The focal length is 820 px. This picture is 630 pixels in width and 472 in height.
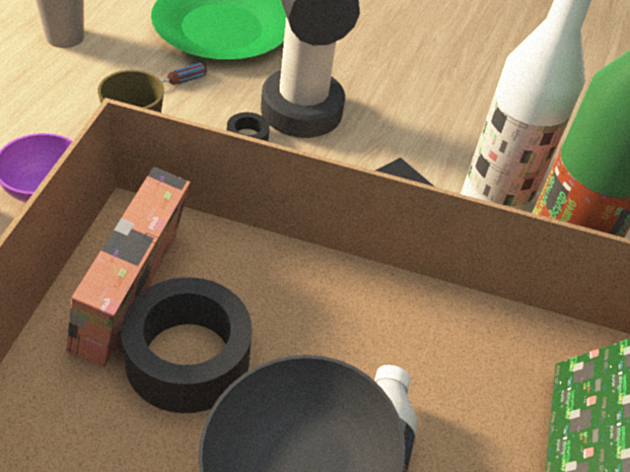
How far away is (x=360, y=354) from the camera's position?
76.9cm

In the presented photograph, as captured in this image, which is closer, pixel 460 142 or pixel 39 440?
pixel 39 440

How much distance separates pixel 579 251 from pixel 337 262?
23.4 cm

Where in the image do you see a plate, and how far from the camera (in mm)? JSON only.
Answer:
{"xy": [220, 20], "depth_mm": 1108}

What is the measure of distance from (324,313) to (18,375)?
0.287 m

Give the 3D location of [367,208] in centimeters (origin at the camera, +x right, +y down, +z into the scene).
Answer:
(5.1, -2.7, 79.8)

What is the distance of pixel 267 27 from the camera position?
3.617ft

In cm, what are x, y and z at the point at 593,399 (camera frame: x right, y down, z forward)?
(23.3, 13.7, 69.6)

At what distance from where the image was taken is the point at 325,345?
2.531 ft

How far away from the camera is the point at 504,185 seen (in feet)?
2.796

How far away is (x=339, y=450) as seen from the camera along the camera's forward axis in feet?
2.083

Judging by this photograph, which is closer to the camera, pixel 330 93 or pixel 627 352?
pixel 627 352

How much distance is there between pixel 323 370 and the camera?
651mm

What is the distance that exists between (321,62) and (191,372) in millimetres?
403

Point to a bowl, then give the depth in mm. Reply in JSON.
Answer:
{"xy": [28, 163], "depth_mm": 876}

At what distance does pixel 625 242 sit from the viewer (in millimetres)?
741

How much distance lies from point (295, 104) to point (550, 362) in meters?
0.404

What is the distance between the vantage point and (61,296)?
30.52 inches
